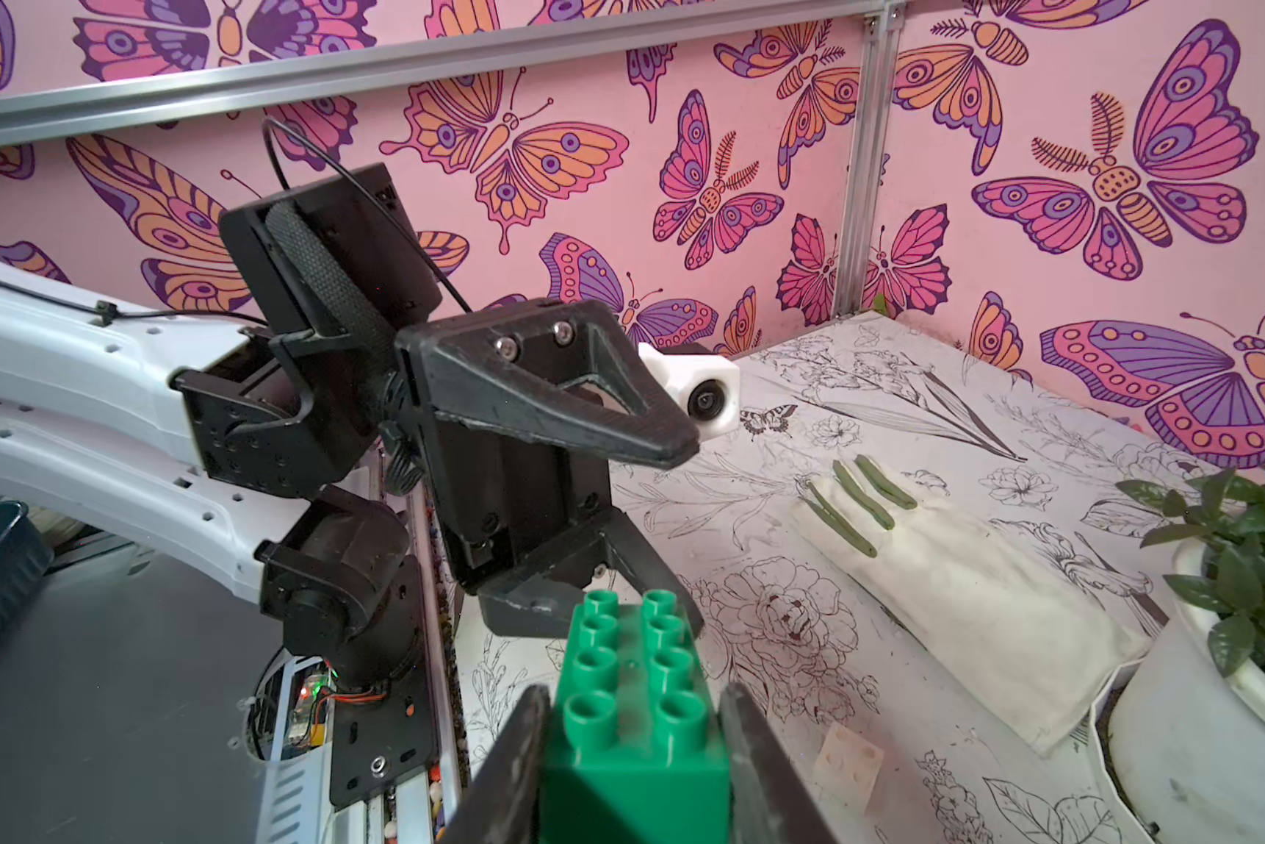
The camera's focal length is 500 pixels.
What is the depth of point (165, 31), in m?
0.431
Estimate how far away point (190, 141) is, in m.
0.465
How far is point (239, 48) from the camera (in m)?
0.455
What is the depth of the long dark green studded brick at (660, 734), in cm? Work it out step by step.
True size ≈ 2.9 cm
Edges: (549, 734), (721, 734)
Size in the image = 721 - 549 = 172 px
Distance = focal length · true size / size in the image = 500 · 2.9 / 172 = 8.4 cm
